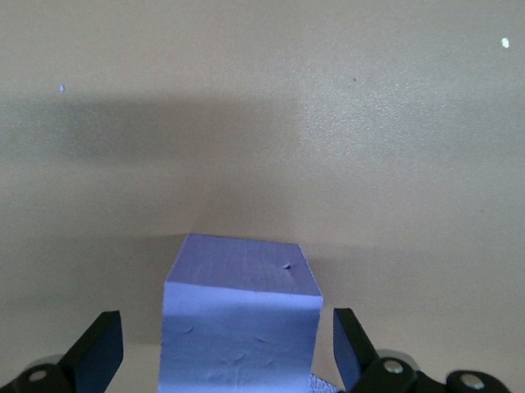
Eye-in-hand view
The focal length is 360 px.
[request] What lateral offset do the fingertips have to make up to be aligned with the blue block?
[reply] About 0.7 cm right, I think.
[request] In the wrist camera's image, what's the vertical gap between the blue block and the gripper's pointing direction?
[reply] Offset is 1.9 cm up.
